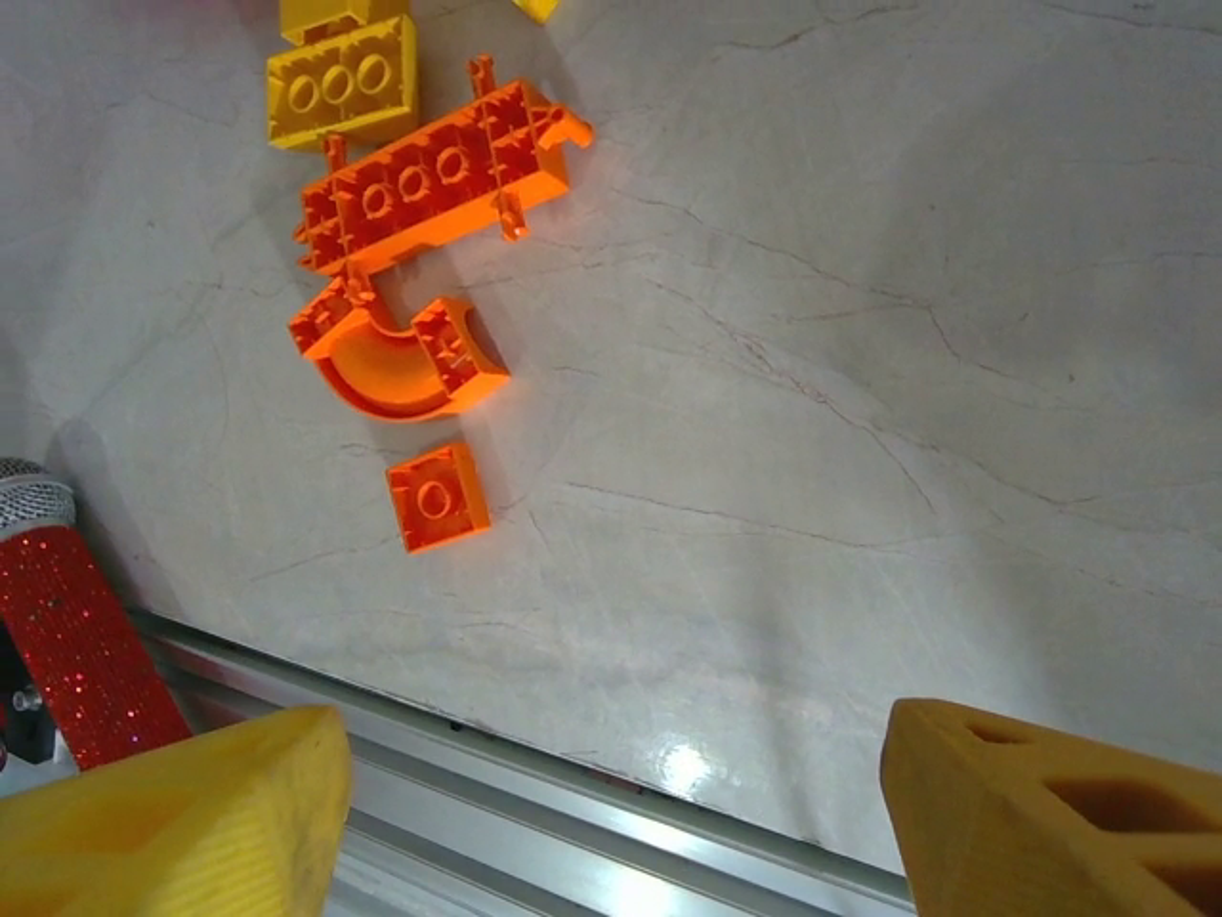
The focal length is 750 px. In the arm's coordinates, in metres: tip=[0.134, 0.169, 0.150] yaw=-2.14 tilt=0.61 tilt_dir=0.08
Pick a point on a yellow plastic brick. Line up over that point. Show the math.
Yellow plastic brick: at (346, 85)
Going straight down, the gripper lands at: (801, 584)
Offset right in the picture ≈ -0.153 m
Offset up in the picture ≈ 0.175 m
Picture right, in the arm's axes = (cos(yaw), sin(yaw)) = (cos(-2.14), sin(-2.14)) = (-0.539, -0.842)
Picture up, in the arm's axes = (-sin(yaw), cos(yaw)) = (0.842, -0.539)
Move = offset right × picture right + offset up × picture up = -0.153 × (-0.539, -0.842) + 0.175 × (0.842, -0.539) = (0.230, 0.035) m
Target = tip + move = (0.134, 0.169) + (0.230, 0.035) = (0.364, 0.204) m
Distance to move = √(0.230² + 0.035²) = 0.233 m
Lined up already (within 0.02 m)? 0.233 ≥ 0.02, so no
